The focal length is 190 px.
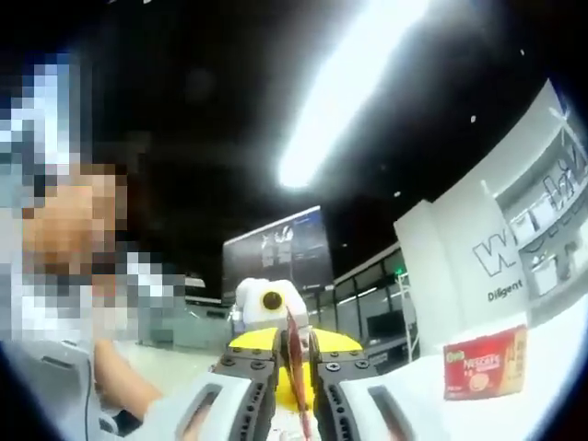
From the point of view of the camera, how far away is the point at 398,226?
2783 mm

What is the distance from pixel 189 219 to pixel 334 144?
2.274m

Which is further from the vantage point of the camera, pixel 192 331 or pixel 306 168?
pixel 192 331

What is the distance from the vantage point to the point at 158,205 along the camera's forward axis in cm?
235.9

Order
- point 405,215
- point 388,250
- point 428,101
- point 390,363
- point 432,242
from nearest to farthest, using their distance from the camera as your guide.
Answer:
point 428,101
point 390,363
point 432,242
point 405,215
point 388,250

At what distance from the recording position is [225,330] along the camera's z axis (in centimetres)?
398.6

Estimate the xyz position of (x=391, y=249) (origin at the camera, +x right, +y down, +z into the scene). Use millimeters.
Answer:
(1905, 549, 3448)

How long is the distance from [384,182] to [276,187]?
136.2cm

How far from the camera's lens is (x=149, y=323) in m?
3.066

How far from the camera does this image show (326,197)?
2.477m

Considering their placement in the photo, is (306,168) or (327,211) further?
(327,211)

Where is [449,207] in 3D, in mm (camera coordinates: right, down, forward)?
(2191, -240, 2113)

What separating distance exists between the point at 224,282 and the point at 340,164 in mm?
1737

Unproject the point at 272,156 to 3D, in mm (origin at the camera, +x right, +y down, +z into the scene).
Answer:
(-231, -695, 2003)

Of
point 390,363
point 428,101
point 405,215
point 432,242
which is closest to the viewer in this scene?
point 428,101

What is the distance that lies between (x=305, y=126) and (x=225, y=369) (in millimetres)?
1756

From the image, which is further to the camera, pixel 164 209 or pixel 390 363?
pixel 164 209

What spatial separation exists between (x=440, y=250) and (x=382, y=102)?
193.6 centimetres

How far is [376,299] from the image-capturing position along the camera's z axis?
353.2 centimetres

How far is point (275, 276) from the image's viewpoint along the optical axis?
0.772 m

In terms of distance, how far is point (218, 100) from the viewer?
57.57 inches

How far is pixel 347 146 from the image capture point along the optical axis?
6.222 feet

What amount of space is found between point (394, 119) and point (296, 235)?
168.5 centimetres
